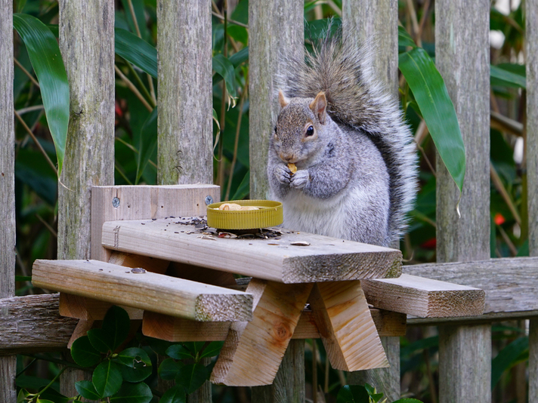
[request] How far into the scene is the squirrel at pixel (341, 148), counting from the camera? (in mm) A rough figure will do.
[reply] roughly 1090 mm
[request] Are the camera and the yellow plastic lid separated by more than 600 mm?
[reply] yep
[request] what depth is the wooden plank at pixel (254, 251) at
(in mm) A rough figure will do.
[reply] roughly 830 mm
